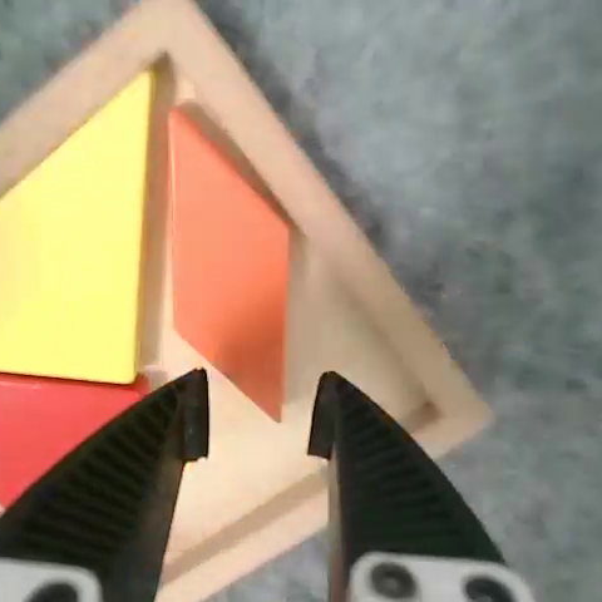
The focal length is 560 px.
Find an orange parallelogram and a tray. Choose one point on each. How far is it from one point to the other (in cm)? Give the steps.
Orange parallelogram: at (228, 262), depth ≈ 12.5 cm
Tray: at (393, 314), depth ≈ 13.3 cm
Difference across the image ≈ 4.0 cm
Depth difference = 13.3 - 12.5 = 0.8 cm
Straight-line distance = √(difference across the image² + depth difference²) = √(4.0² + 0.8²) = 4.1 cm
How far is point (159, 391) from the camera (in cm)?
11.3
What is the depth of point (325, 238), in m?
0.125
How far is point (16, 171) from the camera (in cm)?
11.6
